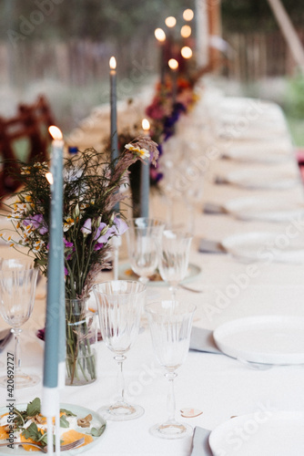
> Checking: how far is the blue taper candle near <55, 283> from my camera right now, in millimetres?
Approx. 1332mm.
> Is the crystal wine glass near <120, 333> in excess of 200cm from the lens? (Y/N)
N.
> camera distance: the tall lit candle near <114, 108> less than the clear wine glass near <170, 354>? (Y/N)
N.
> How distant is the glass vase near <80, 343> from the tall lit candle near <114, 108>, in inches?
Approx. 18.6in.
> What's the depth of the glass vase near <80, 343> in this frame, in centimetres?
Approx. 171.8cm.
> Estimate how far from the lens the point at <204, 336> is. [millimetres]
Approx. 1917mm.
